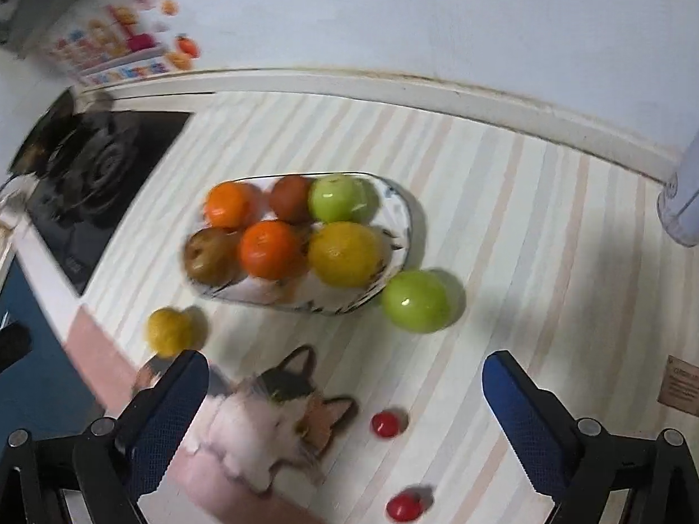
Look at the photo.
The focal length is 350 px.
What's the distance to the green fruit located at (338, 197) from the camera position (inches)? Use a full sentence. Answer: Looking through the camera, the green fruit located at (338, 197) is about 12.6 inches away.
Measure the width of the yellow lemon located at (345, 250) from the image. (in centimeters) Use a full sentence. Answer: The real width of the yellow lemon located at (345, 250) is roughly 6.4 centimeters.
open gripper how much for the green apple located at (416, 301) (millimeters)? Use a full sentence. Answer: Width-wise, the green apple located at (416, 301) comes in at 54 millimeters.
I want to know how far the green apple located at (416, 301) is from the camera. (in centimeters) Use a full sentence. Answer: Looking through the camera, the green apple located at (416, 301) is about 27.3 centimeters away.
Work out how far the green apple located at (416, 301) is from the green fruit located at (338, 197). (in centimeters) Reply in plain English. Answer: Straight-line distance, the green apple located at (416, 301) to the green fruit located at (338, 197): 12.0 centimeters.
